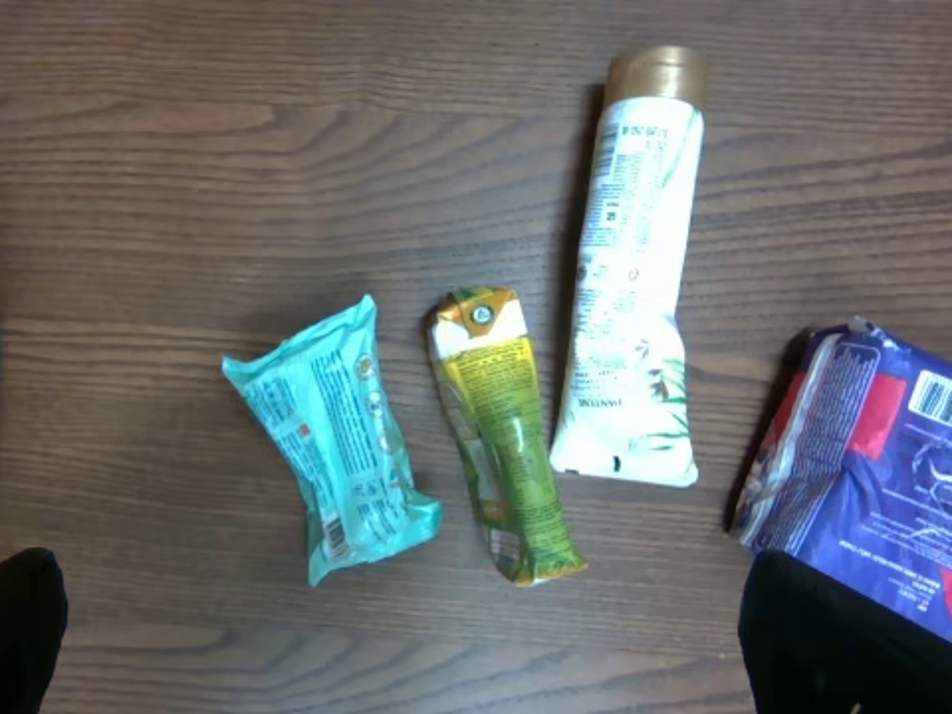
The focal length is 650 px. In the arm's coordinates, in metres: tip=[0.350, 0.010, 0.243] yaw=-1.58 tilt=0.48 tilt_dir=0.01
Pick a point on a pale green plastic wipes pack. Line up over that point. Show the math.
Pale green plastic wipes pack: at (312, 387)
Going straight down, the gripper lands at: (393, 439)
Error right in the image ~ -0.041 m
Error up in the image ~ 0.025 m
Image right, in the arm's axes = (cos(yaw), sin(yaw)) = (cos(-1.58), sin(-1.58)) = (-0.009, -1.000)
Image up, in the arm's axes = (-sin(yaw), cos(yaw)) = (1.000, -0.009)
Move = error right * image right + error up * image up = -0.041 * (-0.009, -1.000) + 0.025 * (1.000, -0.009) = (0.025, 0.041) m
New position = tip + move = (0.350, 0.010) + (0.025, 0.041) = (0.375, 0.051) m
Distance to move = sqrt(0.025**2 + 0.041**2) = 0.048 m
Lined up already (within 0.02 m)? 0.048 >= 0.02, so no
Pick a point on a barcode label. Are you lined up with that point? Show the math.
Barcode label: at (951, 403)
Going straight down, the gripper lands at: (393, 439)
Error right in the image ~ 0.245 m
Error up in the image ~ 0.020 m
Image right, in the arm's axes = (cos(yaw), sin(yaw)) = (cos(-1.58), sin(-1.58)) = (-0.009, -1.000)
Image up, in the arm's axes = (-sin(yaw), cos(yaw)) = (1.000, -0.009)
Move = error right * image right + error up * image up = 0.245 * (-0.009, -1.000) + 0.020 * (1.000, -0.009) = (0.018, -0.245) m
New position = tip + move = (0.350, 0.010) + (0.018, -0.245) = (0.368, -0.235) m
Distance to move = sqrt(0.018**2 + (-0.245)**2) = 0.246 m
Lined up (within 0.02 m)? 0.246 >= 0.02, so no
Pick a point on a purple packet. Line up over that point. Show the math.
Purple packet: at (885, 482)
Going straight down, the gripper lands at: (393, 439)
Error right in the image ~ 0.218 m
Error up in the image ~ -0.015 m
Image right, in the arm's axes = (cos(yaw), sin(yaw)) = (cos(-1.58), sin(-1.58)) = (-0.009, -1.000)
Image up, in the arm's axes = (-sin(yaw), cos(yaw)) = (1.000, -0.009)
Move = error right * image right + error up * image up = 0.218 * (-0.009, -1.000) + (-0.015) * (1.000, -0.009) = (-0.017, -0.218) m
New position = tip + move = (0.350, 0.010) + (-0.017, -0.218) = (0.333, -0.208) m
Distance to move = sqrt((-0.017)**2 + (-0.218)**2) = 0.219 m
Lined up already (within 0.02 m)? 0.219 >= 0.02, so no
